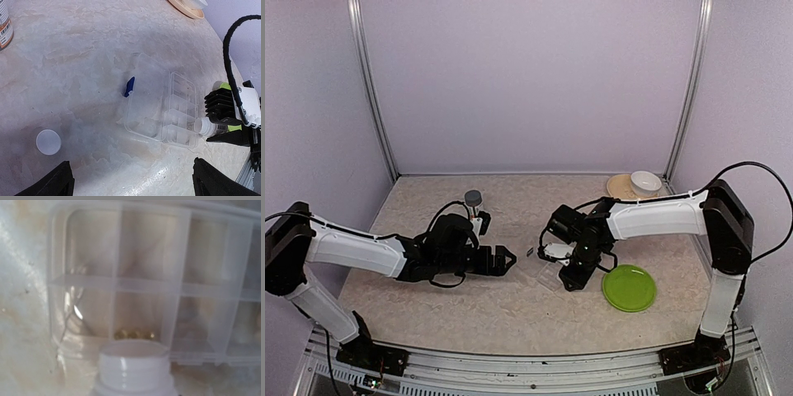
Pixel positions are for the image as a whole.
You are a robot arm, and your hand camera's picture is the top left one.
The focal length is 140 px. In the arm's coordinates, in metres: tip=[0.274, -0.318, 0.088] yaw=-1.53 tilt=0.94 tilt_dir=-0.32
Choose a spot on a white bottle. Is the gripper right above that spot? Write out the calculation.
White bottle: at (208, 127)
Where the gripper would land: (104, 164)
Error right in the picture ≈ 0.147 m
Error up in the picture ≈ 0.044 m
Picture right, in the arm's axes = (cos(yaw), sin(yaw)) = (cos(-1.53), sin(-1.53)) = (0.041, -0.999)
Picture up, in the arm's axes = (-sin(yaw), cos(yaw)) = (0.999, 0.041)
Move = error right × picture right + error up × picture up = 0.147 × (0.041, -0.999) + 0.044 × (0.999, 0.041) = (0.050, -0.145) m
Target = tip + move = (0.274, -0.318) + (0.050, -0.145) = (0.324, -0.463) m
Distance to move = √(0.050² + (-0.145)²) = 0.153 m
Lined up (within 0.02 m)? 0.153 ≥ 0.02, so no
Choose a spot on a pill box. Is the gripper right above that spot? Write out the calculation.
Pill box: at (179, 112)
Where the gripper would land: (104, 164)
Error right in the picture ≈ 0.131 m
Error up in the picture ≈ 0.082 m
Picture right, in the arm's axes = (cos(yaw), sin(yaw)) = (cos(-1.53), sin(-1.53)) = (0.041, -0.999)
Picture up, in the arm's axes = (-sin(yaw), cos(yaw)) = (0.999, 0.041)
Move = error right × picture right + error up × picture up = 0.131 × (0.041, -0.999) + 0.082 × (0.999, 0.041) = (0.087, -0.128) m
Target = tip + move = (0.274, -0.318) + (0.087, -0.128) = (0.361, -0.446) m
Distance to move = √(0.087² + (-0.128)²) = 0.155 m
Lined up (within 0.02 m)? 0.155 ≥ 0.02, so no
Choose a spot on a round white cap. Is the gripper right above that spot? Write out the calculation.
Round white cap: at (48, 141)
Where the gripper would land: (104, 164)
Error right in the picture ≈ -0.066 m
Error up in the picture ≈ 0.022 m
Picture right, in the arm's axes = (cos(yaw), sin(yaw)) = (cos(-1.53), sin(-1.53)) = (0.041, -0.999)
Picture up, in the arm's axes = (-sin(yaw), cos(yaw)) = (0.999, 0.041)
Move = error right × picture right + error up × picture up = -0.066 × (0.041, -0.999) + 0.022 × (0.999, 0.041) = (0.019, 0.067) m
Target = tip + move = (0.274, -0.318) + (0.019, 0.067) = (0.293, -0.251) m
Distance to move = √(0.019² + 0.067²) = 0.070 m
Lined up (within 0.02 m)? 0.070 ≥ 0.02, so no
